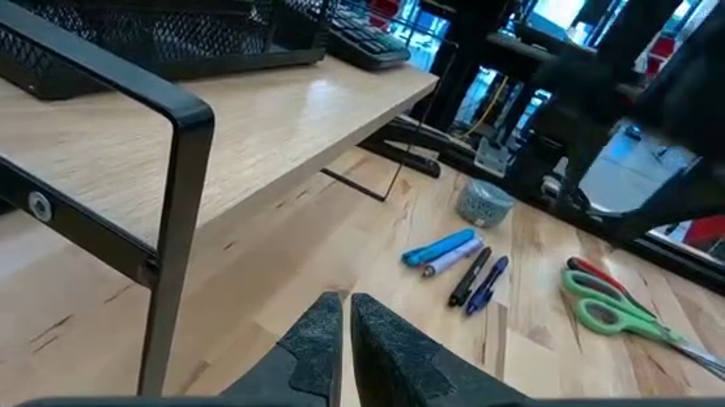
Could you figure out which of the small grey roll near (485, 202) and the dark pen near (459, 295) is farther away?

the small grey roll

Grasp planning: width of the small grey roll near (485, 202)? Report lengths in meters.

0.059 m

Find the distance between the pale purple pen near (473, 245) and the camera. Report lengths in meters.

0.455 m

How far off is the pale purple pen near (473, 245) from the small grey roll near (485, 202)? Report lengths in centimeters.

8.5 cm

